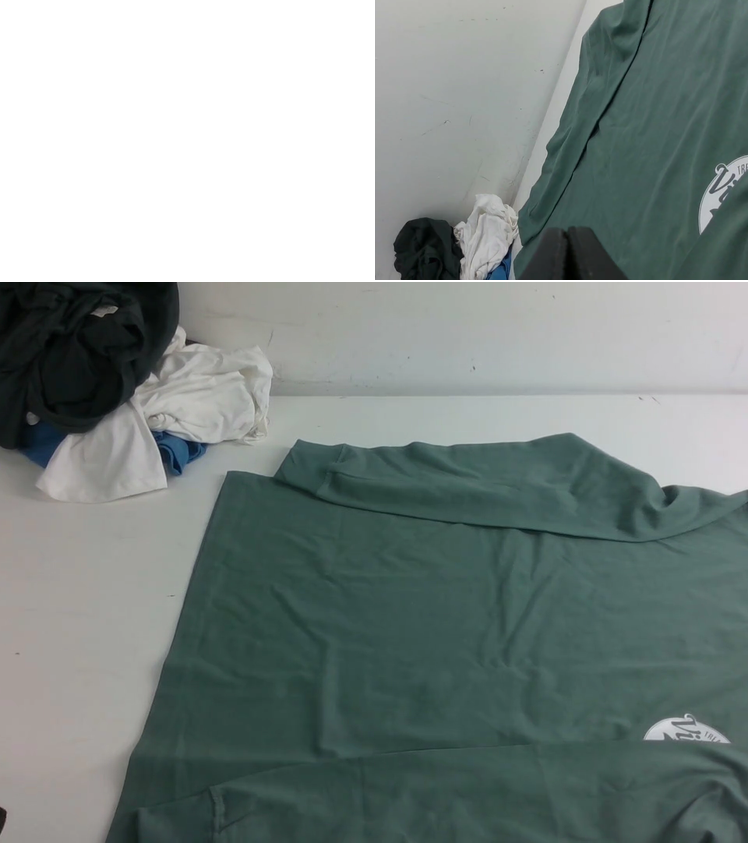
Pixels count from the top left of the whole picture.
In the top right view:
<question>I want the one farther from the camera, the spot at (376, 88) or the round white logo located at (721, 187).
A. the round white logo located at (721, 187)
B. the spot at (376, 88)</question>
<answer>B</answer>
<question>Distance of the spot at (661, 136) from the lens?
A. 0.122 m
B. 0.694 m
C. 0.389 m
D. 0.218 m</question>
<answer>C</answer>
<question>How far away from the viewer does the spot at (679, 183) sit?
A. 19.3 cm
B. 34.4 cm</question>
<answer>B</answer>
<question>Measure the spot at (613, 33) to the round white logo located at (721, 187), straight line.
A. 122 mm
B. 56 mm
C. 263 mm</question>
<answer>C</answer>
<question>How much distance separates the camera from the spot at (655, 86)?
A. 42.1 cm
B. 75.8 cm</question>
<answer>A</answer>
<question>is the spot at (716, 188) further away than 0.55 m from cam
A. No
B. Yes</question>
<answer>A</answer>
